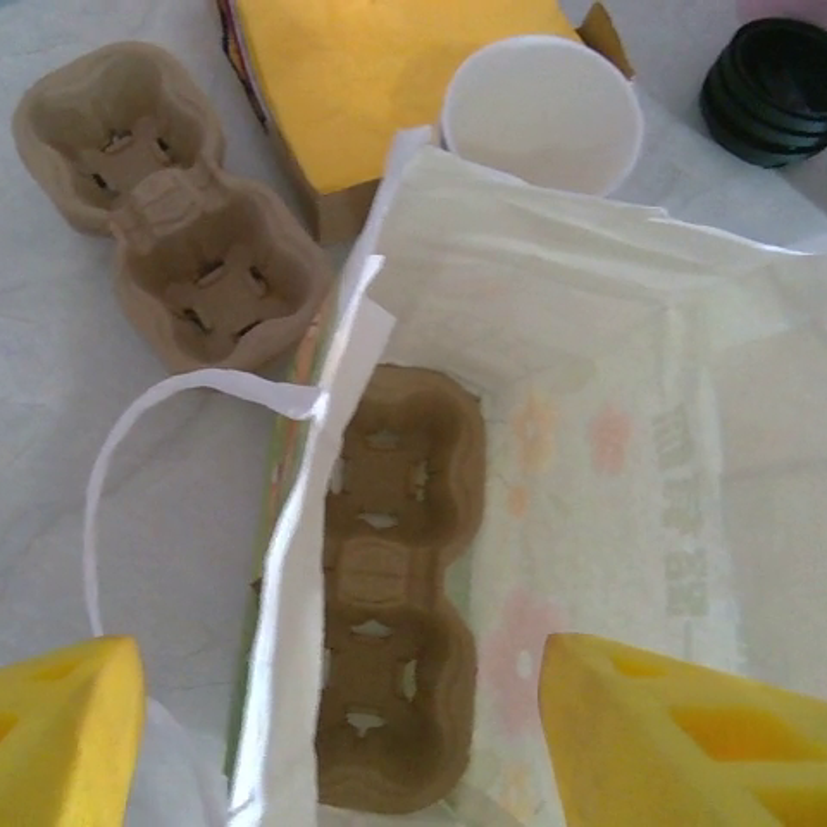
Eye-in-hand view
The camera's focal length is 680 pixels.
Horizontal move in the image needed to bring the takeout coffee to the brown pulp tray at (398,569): left.
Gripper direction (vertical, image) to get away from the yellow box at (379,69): down.
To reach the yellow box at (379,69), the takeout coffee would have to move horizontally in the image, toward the left.
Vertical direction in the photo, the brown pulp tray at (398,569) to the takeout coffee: up.
